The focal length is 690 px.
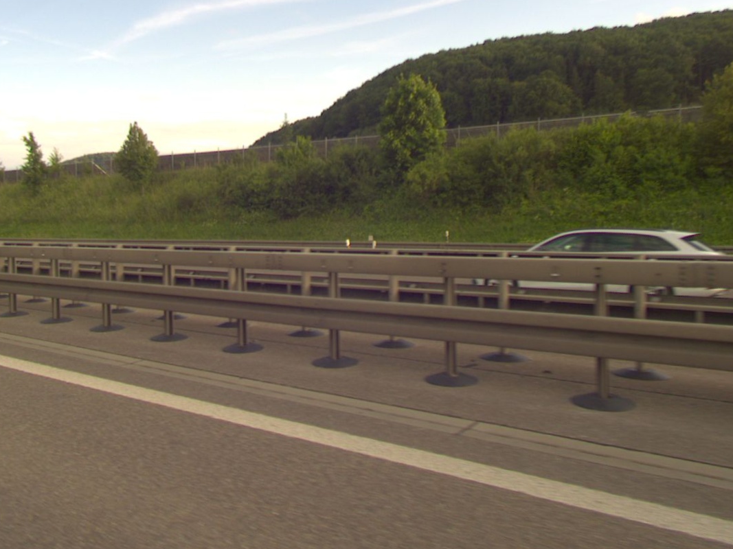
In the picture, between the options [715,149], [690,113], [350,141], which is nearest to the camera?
[715,149]

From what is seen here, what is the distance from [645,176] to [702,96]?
4610mm

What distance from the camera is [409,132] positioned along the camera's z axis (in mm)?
42623

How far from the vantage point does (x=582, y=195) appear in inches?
1507

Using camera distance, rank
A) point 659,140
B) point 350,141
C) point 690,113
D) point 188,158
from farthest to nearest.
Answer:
point 188,158, point 350,141, point 690,113, point 659,140

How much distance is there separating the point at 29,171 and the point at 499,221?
44672 mm

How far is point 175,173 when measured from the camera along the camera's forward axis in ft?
184

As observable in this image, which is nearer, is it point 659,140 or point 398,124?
point 659,140

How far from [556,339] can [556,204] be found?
111 ft

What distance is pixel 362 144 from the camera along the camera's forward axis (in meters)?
51.0

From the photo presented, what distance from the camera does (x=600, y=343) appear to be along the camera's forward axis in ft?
18.2

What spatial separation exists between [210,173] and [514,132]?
77.2ft

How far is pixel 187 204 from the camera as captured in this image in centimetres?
5000

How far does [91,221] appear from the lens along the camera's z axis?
5355 cm

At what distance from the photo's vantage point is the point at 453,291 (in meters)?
8.07

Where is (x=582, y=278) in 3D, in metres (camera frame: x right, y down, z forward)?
(1.70, 0.02, 5.81)

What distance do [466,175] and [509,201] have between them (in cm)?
269

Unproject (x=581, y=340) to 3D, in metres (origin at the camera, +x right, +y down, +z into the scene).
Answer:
(1.61, 0.48, 5.60)

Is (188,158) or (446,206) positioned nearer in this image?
(446,206)

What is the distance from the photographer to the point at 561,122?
4486 centimetres

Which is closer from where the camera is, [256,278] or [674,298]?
[674,298]

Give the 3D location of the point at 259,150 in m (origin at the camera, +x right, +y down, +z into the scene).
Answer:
(-8.71, -9.78, 54.57)

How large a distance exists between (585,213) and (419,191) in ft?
28.9
